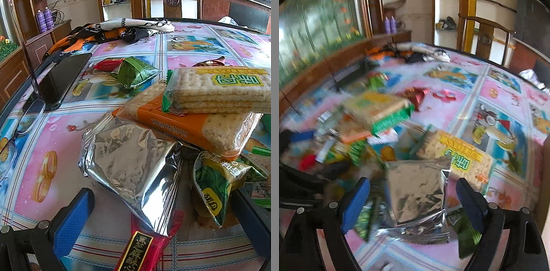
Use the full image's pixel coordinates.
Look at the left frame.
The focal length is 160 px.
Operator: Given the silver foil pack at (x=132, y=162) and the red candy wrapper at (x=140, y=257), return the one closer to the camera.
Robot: The red candy wrapper sits closer.
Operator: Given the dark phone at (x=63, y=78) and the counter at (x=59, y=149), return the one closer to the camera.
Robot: The counter sits closer.
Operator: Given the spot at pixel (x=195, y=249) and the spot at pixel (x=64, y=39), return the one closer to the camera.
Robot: The spot at pixel (x=195, y=249) sits closer.
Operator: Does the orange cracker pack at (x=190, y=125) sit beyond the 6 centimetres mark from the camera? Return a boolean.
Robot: True
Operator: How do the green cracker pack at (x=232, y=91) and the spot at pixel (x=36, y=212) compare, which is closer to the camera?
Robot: Pretty sure it's the green cracker pack at (x=232, y=91).
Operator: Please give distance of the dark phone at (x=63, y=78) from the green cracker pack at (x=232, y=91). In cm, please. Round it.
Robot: About 24 centimetres.
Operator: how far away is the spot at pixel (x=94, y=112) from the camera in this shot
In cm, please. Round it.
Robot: It's roughly 18 centimetres from the lens.
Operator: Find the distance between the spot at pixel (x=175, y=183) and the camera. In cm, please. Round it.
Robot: About 10 centimetres from the camera.
